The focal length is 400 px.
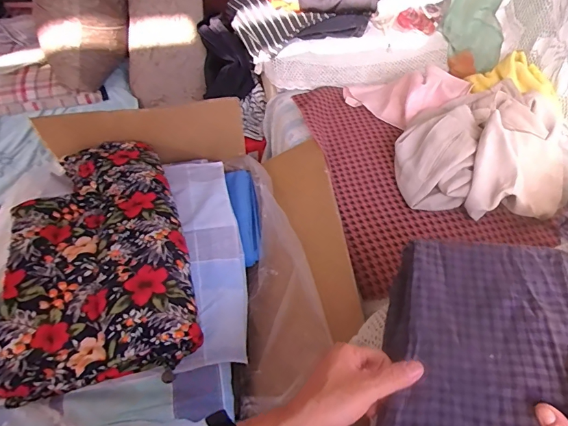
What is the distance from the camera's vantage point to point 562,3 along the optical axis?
0.74m

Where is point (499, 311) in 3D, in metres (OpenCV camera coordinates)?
(0.230, 0.104, 0.407)

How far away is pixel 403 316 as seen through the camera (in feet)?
1.40

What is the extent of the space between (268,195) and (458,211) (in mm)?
358

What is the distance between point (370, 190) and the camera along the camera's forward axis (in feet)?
2.51

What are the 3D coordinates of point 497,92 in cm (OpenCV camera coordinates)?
(44.5, -25.1, 79.0)

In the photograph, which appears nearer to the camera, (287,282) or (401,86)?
(287,282)

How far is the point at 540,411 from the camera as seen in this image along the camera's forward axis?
0.33 meters

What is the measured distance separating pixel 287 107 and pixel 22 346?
0.74 meters

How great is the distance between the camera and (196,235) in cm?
68.3

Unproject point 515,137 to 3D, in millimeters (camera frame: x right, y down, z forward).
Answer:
(463, -151, 755)

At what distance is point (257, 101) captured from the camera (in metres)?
1.16

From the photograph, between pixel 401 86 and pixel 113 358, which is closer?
pixel 113 358

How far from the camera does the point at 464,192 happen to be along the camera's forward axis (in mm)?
687

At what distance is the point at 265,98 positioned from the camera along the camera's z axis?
117.1 cm

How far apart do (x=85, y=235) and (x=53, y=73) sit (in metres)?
0.73

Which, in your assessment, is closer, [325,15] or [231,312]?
[231,312]

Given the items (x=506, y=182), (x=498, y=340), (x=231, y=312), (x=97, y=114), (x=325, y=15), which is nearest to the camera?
(x=498, y=340)

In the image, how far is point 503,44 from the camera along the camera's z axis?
905 millimetres

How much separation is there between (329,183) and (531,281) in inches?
15.63

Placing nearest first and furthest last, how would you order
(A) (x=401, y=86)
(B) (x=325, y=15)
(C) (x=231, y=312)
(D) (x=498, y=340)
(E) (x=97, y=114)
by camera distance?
(D) (x=498, y=340) < (C) (x=231, y=312) < (E) (x=97, y=114) < (A) (x=401, y=86) < (B) (x=325, y=15)

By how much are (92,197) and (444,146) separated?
0.62 metres

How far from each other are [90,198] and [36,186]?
17.6 cm
